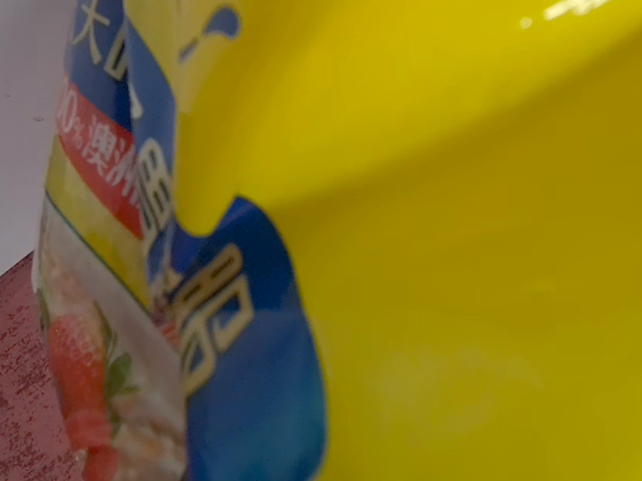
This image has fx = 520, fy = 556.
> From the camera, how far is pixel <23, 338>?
Roughly 62.3 centimetres from the viewpoint.
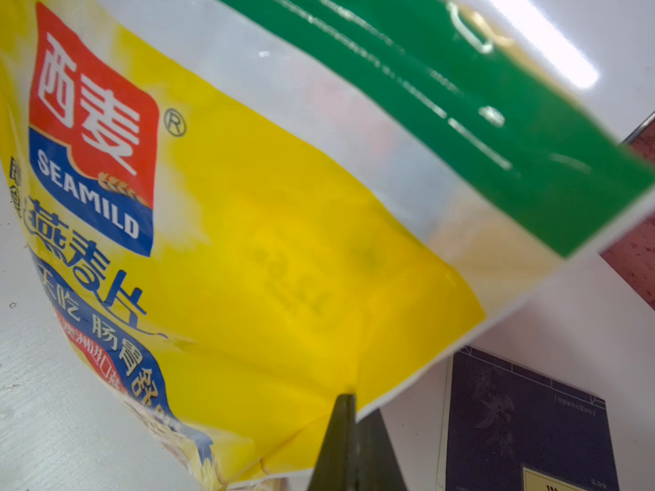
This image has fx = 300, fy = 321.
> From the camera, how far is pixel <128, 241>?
Roughly 9.9 centimetres from the viewpoint.
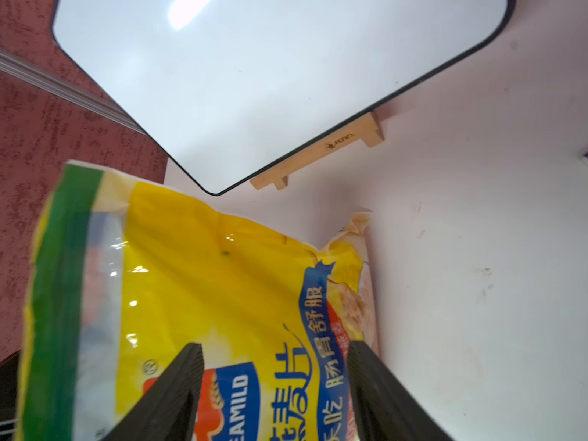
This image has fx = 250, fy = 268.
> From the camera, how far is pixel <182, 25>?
Roughly 25.3 centimetres from the viewpoint.
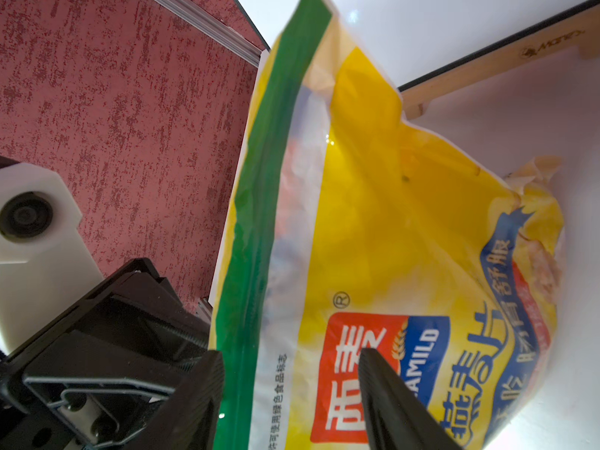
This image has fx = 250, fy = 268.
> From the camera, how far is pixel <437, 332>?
Roughly 13.3 centimetres from the viewpoint.
